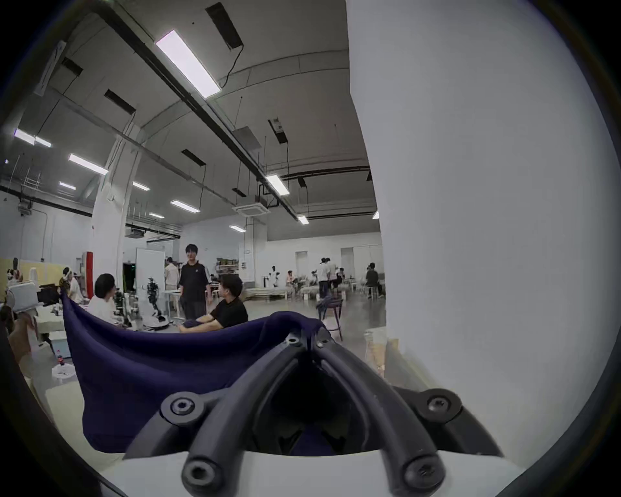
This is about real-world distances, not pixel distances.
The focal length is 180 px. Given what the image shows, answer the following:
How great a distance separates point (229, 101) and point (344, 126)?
11.045 feet

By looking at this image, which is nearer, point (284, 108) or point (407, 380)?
point (407, 380)

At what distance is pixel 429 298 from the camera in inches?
23.40

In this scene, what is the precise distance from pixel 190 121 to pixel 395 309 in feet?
19.795

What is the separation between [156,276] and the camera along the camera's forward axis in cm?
416.7

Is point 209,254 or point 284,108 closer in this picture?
point 284,108

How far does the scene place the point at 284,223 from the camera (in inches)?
343.91

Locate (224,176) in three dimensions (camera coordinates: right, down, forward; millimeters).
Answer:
(-3617, -3029, 6818)

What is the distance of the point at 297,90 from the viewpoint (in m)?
3.348

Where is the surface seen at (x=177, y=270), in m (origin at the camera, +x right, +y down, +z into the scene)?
(-4.513, 0.709, 5.175)

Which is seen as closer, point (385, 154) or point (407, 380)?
point (407, 380)

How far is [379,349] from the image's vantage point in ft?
7.481

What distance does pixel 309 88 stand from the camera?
3320 millimetres

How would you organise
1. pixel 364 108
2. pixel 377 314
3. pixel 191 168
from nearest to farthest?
pixel 364 108 < pixel 377 314 < pixel 191 168

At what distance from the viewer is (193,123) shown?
144.87 inches

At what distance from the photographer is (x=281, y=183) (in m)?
4.410

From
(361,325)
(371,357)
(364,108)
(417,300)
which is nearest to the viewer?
(417,300)

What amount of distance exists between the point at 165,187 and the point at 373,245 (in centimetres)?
1006.2

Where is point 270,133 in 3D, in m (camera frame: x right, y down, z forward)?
(-1.228, -3.548, 4.865)

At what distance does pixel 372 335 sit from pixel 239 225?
27.154 ft

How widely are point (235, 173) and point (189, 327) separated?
6.938 m

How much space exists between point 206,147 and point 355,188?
6.922 meters

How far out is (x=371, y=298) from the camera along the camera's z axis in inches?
261.52
